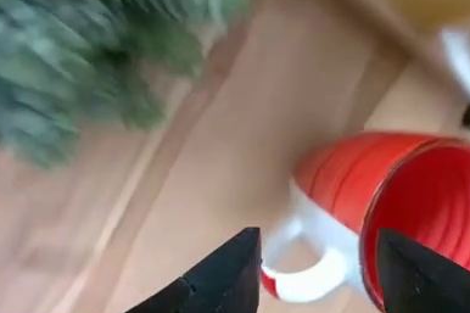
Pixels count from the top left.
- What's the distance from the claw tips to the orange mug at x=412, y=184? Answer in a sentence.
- The distance separating the orange mug at x=412, y=184 from the fingertips is 123 millimetres.
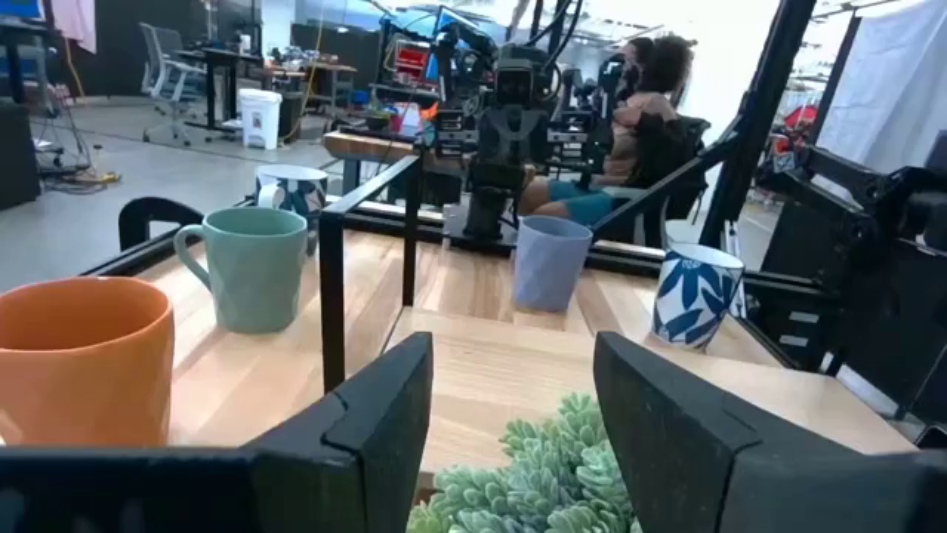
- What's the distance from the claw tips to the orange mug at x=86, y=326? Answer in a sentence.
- The distance separating the orange mug at x=86, y=326 from the fingertips is 304 millimetres.
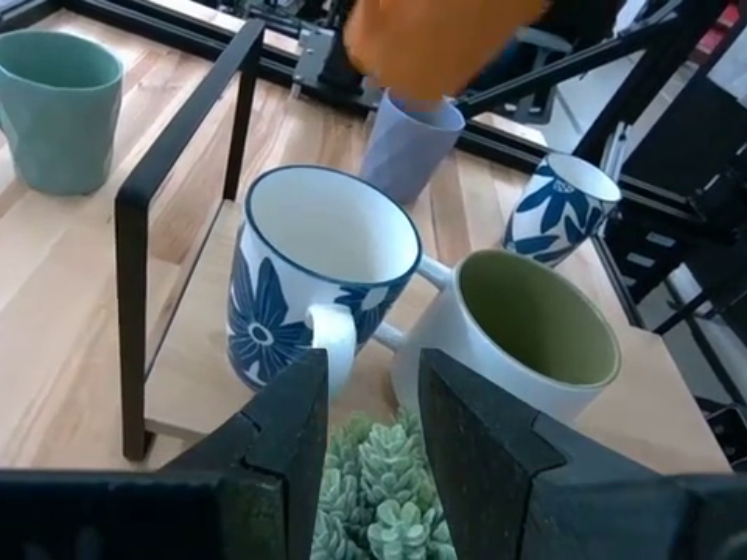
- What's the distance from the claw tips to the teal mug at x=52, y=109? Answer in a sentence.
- The distance separating the teal mug at x=52, y=109 from the fingertips is 343 millimetres.
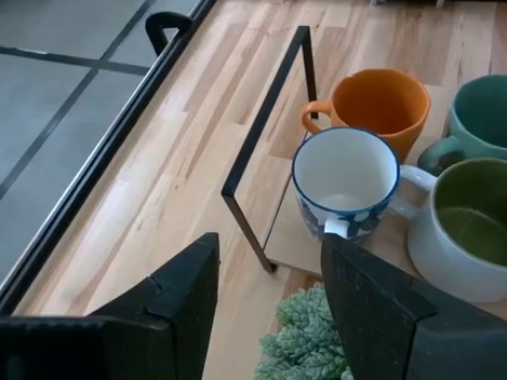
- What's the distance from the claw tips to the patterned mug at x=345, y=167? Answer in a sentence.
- The distance separating the patterned mug at x=345, y=167 from the fingertips is 230 millimetres.
